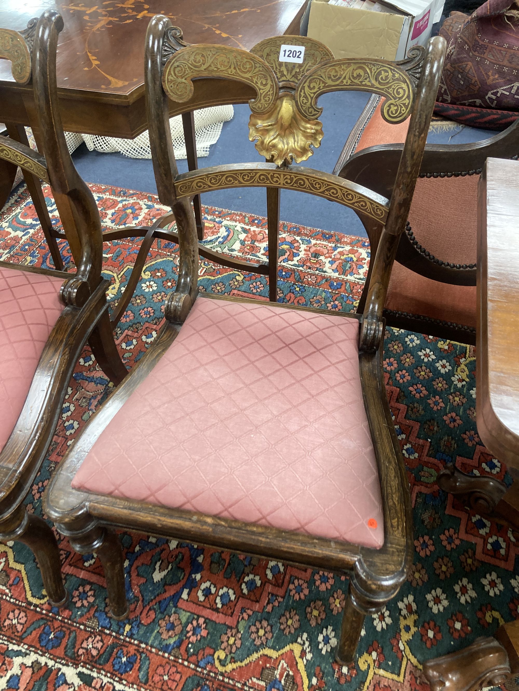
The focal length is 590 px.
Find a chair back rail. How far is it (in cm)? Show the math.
Location: (286, 140)
Endpoints: (148, 101), (416, 173)
Apparent span = sqrt((416 - 148)**2 + (173 - 101)**2) = 278 px
True span ~ 38.3 cm
Distance from the camera = focal length * true span / apparent span = 590 * 38.3 / 278 = 81.3 cm
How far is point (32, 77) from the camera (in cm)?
84.1
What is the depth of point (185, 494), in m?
0.77
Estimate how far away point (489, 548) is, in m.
1.12
